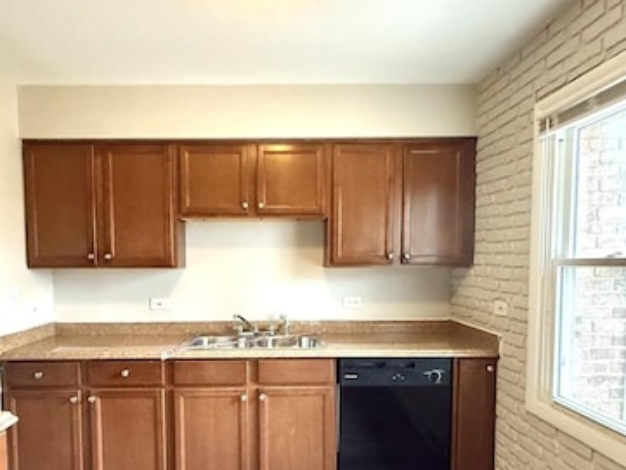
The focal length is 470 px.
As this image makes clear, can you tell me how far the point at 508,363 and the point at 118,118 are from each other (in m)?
2.78

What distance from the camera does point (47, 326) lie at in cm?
304

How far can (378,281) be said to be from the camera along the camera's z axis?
3.40 metres

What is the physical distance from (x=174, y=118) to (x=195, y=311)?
1.30 meters

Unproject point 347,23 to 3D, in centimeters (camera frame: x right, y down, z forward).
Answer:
(15, -99, 239)

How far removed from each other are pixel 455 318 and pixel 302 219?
1.29 metres

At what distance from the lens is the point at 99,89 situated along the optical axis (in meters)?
3.02

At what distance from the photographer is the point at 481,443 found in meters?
2.77

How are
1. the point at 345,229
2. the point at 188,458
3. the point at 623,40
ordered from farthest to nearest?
the point at 345,229 > the point at 188,458 > the point at 623,40

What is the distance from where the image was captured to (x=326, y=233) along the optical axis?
3129mm

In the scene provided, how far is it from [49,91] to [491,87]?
9.06 ft

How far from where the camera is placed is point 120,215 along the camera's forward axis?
9.73 ft

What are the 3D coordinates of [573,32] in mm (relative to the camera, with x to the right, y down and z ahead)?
(1119, -865, 2274)

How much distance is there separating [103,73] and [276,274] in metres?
1.68

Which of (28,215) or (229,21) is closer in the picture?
(229,21)

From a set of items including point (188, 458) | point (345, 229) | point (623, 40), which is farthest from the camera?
point (345, 229)

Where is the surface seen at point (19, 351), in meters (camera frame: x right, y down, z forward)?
(-1.75, 0.69, 2.58)

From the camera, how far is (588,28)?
2.17m

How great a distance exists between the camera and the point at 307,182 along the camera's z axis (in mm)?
3106

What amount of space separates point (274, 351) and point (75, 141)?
185 centimetres

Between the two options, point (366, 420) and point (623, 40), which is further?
point (366, 420)

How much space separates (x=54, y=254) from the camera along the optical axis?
2.90 m
